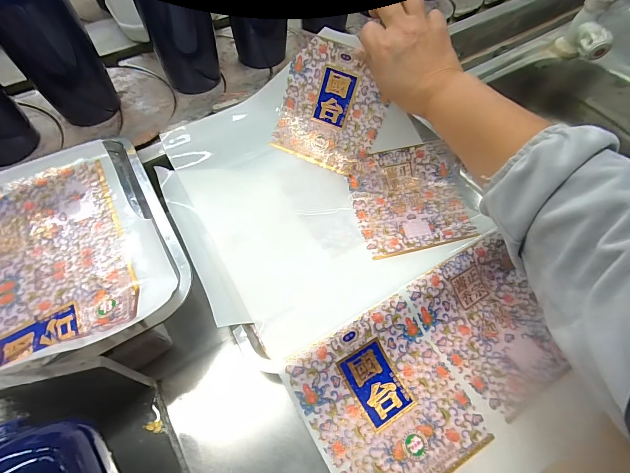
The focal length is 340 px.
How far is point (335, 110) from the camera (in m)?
0.41
